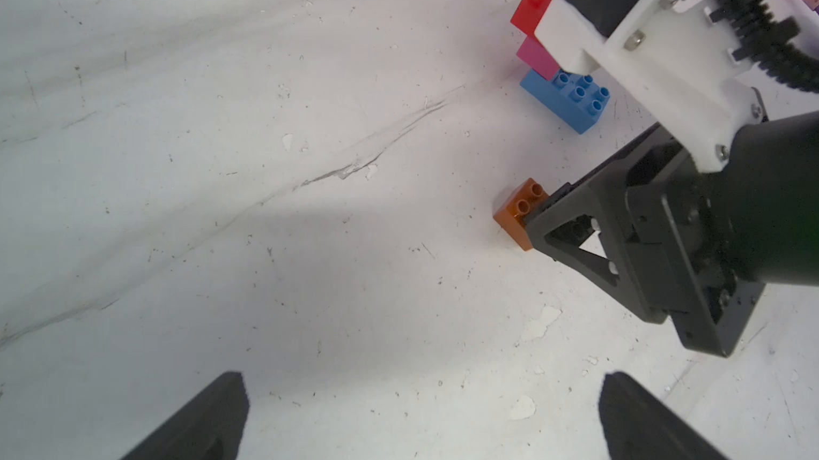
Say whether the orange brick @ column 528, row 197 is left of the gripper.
No.

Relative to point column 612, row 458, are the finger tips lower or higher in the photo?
In the photo, the finger tips appear higher than point column 612, row 458.

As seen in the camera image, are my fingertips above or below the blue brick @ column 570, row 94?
In the camera image, the fingertips are below the blue brick @ column 570, row 94.

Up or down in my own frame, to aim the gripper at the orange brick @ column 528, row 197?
To aim directly at the orange brick @ column 528, row 197, the end effector must shift, in its own frame, down.

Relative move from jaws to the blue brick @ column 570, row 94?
10.9 centimetres to the right, 2.4 centimetres up and 21.4 centimetres forward, gripper frame.

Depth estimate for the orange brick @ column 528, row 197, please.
24.6 centimetres from the camera.

